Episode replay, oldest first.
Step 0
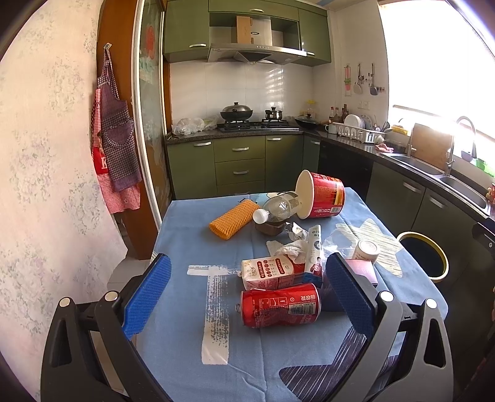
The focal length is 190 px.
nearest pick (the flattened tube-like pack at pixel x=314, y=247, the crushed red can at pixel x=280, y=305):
crushed red can
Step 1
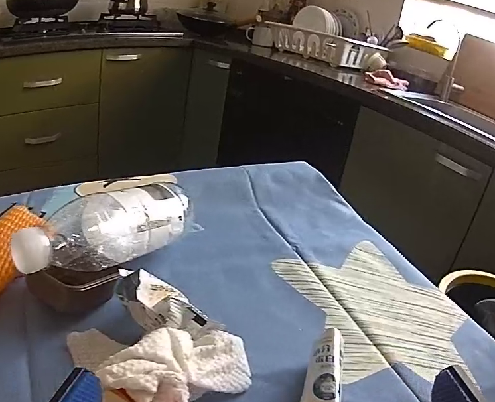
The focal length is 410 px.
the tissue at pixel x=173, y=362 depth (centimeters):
21.6
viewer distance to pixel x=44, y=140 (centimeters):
143.7
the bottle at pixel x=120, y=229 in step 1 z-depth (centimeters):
30.8
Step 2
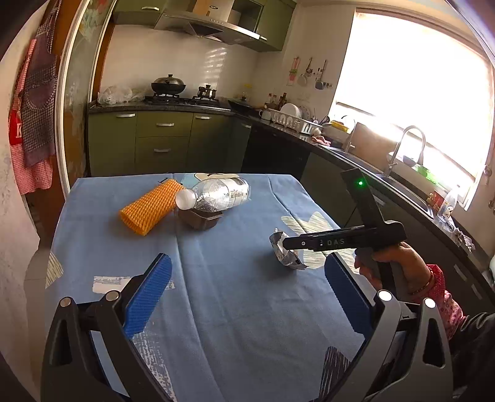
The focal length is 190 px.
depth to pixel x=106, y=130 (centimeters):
106.4
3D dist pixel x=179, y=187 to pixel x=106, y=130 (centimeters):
124.3
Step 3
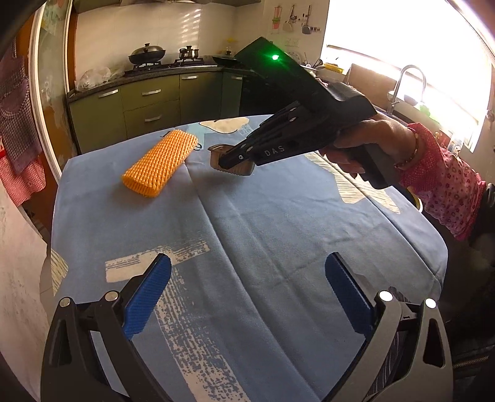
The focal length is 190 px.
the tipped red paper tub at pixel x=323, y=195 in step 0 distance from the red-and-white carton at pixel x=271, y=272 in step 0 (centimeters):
24.5
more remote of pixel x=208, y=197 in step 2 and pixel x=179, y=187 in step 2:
pixel x=179, y=187 in step 2
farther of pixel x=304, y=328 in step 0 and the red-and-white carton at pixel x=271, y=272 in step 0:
red-and-white carton at pixel x=271, y=272 in step 0
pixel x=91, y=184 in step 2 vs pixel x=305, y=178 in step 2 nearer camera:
pixel x=91, y=184 in step 2
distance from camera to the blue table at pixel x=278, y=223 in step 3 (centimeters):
23.3
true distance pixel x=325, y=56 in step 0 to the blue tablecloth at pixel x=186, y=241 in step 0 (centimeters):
225.7
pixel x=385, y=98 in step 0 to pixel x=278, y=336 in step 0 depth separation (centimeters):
90.9
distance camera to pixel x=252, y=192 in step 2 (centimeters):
49.4
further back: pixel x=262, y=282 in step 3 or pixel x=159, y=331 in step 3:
pixel x=262, y=282 in step 3
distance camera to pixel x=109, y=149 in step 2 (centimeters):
115.1
